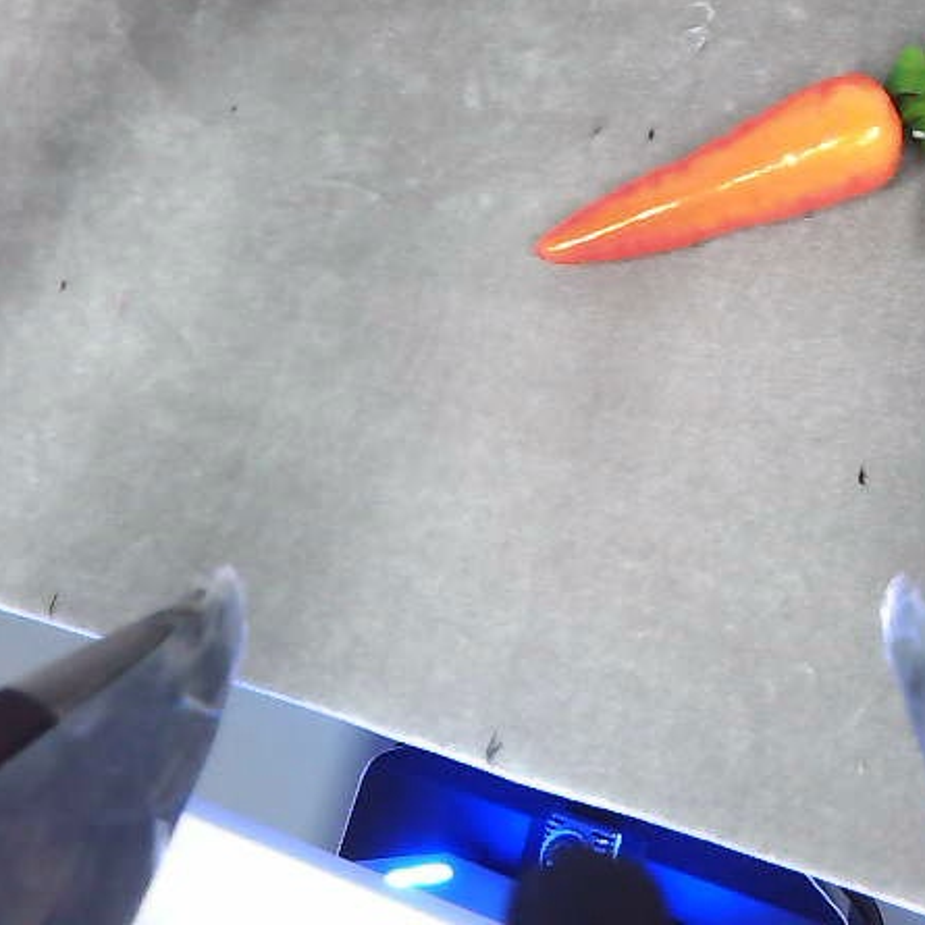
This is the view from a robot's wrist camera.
| left or right from the jaws to the orange carrot seen at (732, 173) | right |
| Hand cam up/down from the tool axis for the orange carrot seen at (732, 173) | up |
| fingertip approach offset of the orange carrot seen at (732, 173) (cm) | 23.1 |
